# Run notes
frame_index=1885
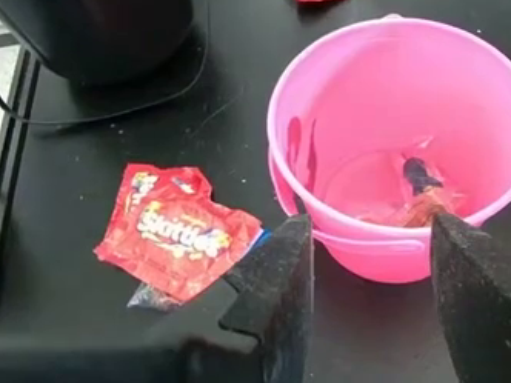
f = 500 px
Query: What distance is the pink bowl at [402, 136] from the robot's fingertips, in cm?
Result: 26.6 centimeters in a straight line.
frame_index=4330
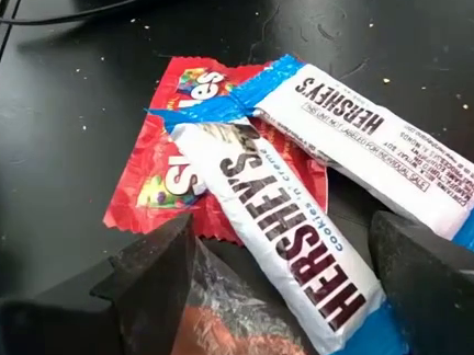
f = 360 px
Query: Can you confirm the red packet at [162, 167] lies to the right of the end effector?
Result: nope
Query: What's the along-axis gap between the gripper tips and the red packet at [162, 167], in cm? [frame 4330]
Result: About 2.8 centimeters.
